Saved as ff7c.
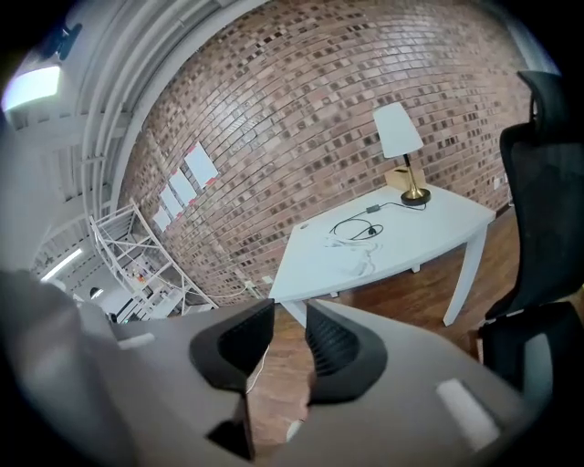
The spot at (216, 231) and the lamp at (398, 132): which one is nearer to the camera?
the lamp at (398, 132)

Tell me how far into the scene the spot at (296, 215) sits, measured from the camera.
~92.5 centimeters

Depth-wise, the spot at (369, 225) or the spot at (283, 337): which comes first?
the spot at (369, 225)

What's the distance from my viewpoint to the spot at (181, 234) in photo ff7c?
~123.1 centimeters

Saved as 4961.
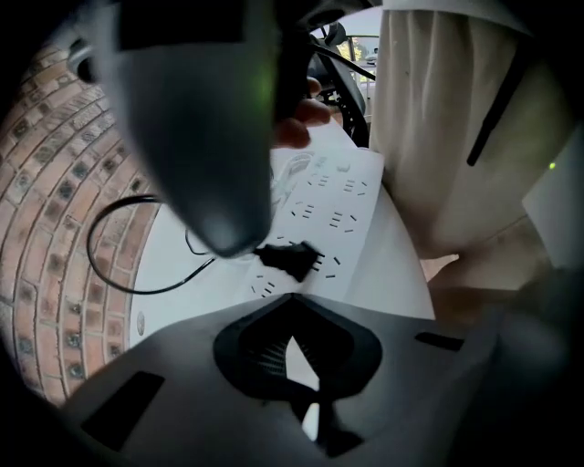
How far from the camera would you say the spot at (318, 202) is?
~15.2 centimeters

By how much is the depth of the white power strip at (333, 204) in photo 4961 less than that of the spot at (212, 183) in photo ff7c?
77.2 centimeters

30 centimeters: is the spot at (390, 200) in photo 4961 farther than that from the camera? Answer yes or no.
no

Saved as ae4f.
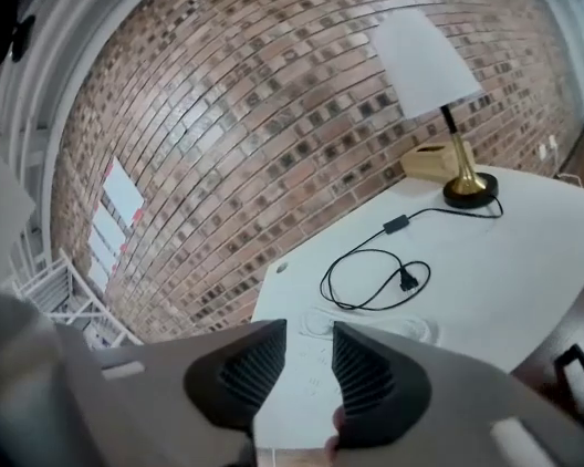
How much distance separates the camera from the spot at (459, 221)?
~22.8 centimeters

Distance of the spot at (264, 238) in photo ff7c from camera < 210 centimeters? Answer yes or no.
yes

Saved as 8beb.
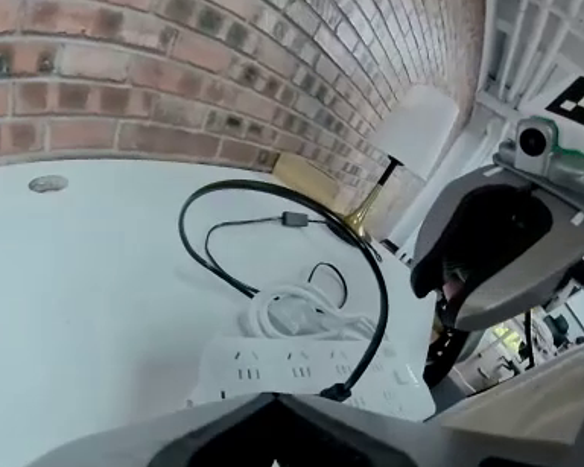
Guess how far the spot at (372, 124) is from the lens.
~101.6 centimeters

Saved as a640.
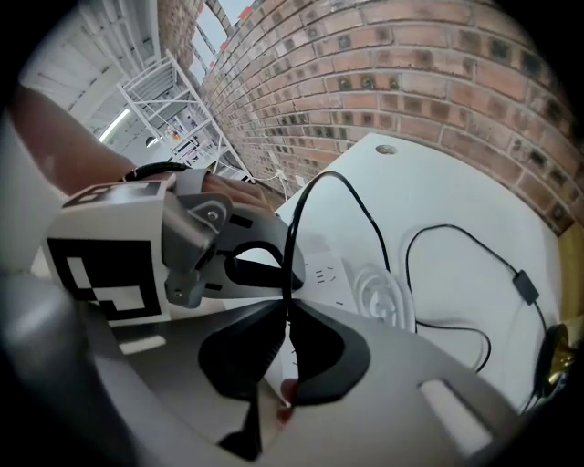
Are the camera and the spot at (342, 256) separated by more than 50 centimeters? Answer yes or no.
no

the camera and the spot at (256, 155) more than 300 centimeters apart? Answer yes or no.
no

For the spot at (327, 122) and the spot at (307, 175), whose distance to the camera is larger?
the spot at (307, 175)

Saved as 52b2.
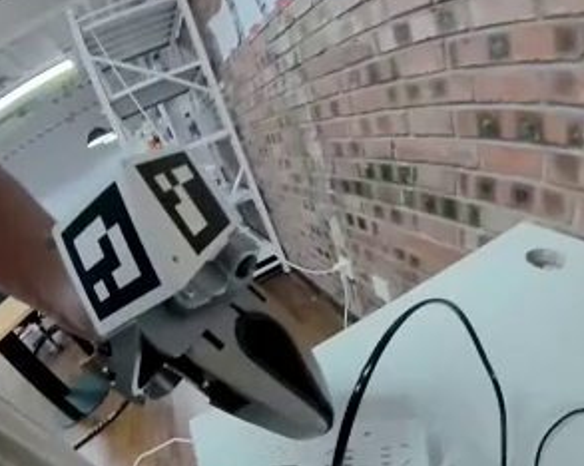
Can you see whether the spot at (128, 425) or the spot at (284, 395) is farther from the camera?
the spot at (128, 425)

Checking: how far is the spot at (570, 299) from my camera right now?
~26.2 centimeters

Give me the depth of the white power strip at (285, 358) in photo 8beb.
~15.5 centimeters

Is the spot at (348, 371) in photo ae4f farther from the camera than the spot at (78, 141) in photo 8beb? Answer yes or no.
no

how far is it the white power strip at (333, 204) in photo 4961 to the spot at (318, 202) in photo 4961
~1.8 centimeters

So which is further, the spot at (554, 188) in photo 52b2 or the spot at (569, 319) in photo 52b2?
the spot at (554, 188) in photo 52b2

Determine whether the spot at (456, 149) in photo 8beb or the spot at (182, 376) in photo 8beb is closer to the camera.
the spot at (182, 376) in photo 8beb

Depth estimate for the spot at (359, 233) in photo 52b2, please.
~102.5 centimeters

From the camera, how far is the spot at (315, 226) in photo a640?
~23.7 centimeters

